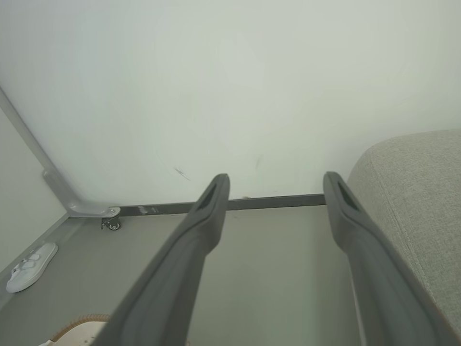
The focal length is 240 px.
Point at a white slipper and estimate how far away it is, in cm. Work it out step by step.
Location: (30, 266)
Opposite edges: (23, 258), (39, 276)
Span in pixels = sqrt((39 - 23)**2 + (276 - 258)**2) = 24 px
Real span ~ 7.3 cm
Distance from the camera = focal length * real span / span in pixels = 240 * 7.3 / 24 = 73.0 cm
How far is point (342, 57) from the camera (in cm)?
51.5
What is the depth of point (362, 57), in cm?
51.0
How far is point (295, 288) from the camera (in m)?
0.56
